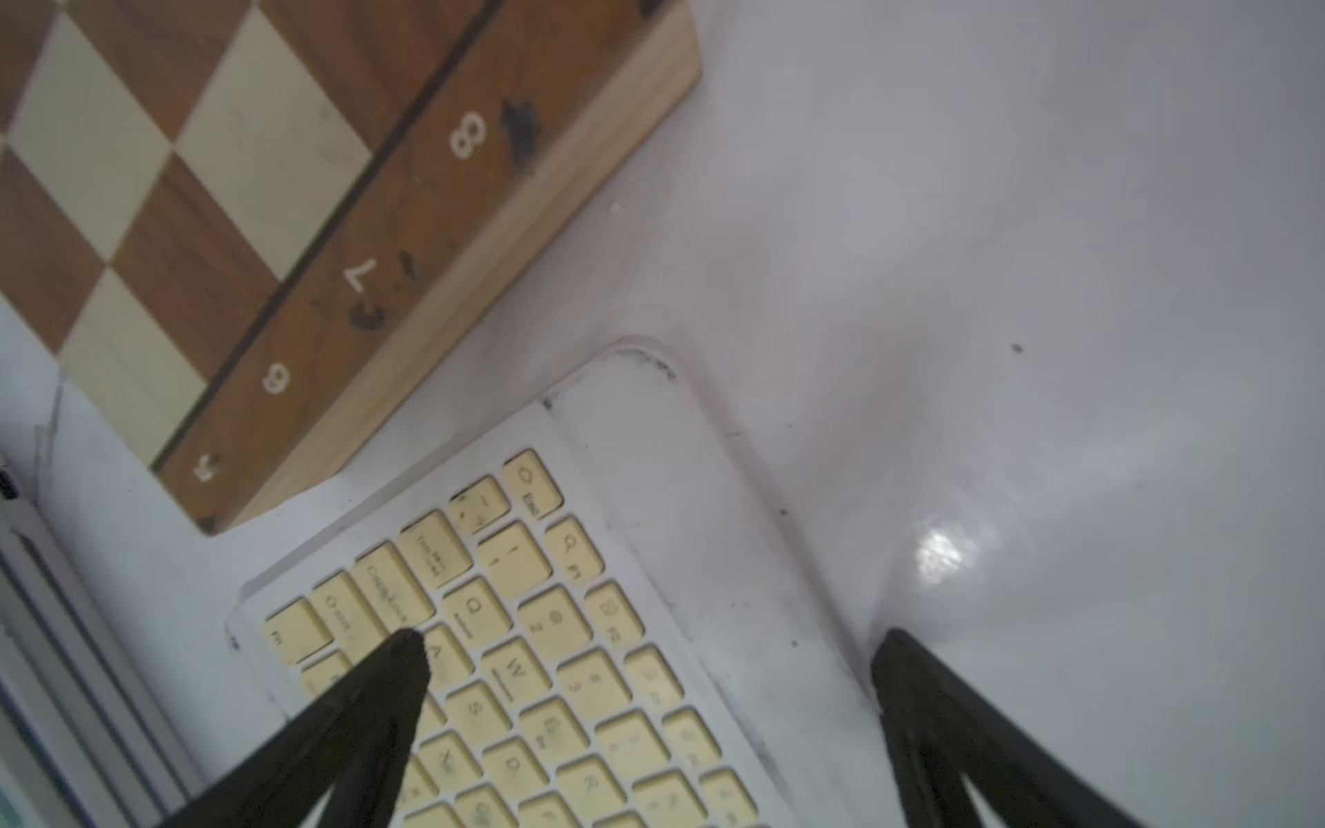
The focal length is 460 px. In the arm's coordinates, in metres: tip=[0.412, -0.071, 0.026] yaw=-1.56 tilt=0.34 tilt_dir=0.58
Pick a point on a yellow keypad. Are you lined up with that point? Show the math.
Yellow keypad: at (560, 644)
Going straight down, the gripper lands at: (661, 618)
Gap right in the image: about -0.026 m
Gap up in the image: about -0.010 m
Image right, in the arm's axes = (cos(yaw), sin(yaw)) = (cos(-1.56), sin(-1.56)) = (0.011, -1.000)
Image up, in the arm's axes = (-sin(yaw), cos(yaw)) = (1.000, 0.011)
Move = gap right * image right + gap up * image up = -0.026 * (0.011, -1.000) + (-0.010) * (1.000, 0.011) = (-0.010, 0.026) m
New position = tip + move = (0.412, -0.071) + (-0.010, 0.026) = (0.402, -0.045) m
Length of the move = sqrt((-0.010)^2 + 0.026^2) = 0.028 m
Lined up (within 0.02 m)? 0.028 >= 0.02, so no
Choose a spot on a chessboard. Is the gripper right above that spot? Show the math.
Chessboard: at (215, 215)
Going straight down, the gripper lands at: (661, 618)
Gap right in the image: about -0.070 m
Gap up in the image: about 0.081 m
Image right, in the arm's axes = (cos(yaw), sin(yaw)) = (cos(-1.56), sin(-1.56)) = (0.011, -1.000)
Image up, in the arm's axes = (-sin(yaw), cos(yaw)) = (1.000, 0.011)
Move = gap right * image right + gap up * image up = -0.070 * (0.011, -1.000) + 0.081 * (1.000, 0.011) = (0.080, 0.071) m
New position = tip + move = (0.412, -0.071) + (0.080, 0.071) = (0.492, 0.000) m
Length of the move = sqrt(0.080^2 + 0.071^2) = 0.107 m
Lined up (within 0.02 m)? 0.107 >= 0.02, so no
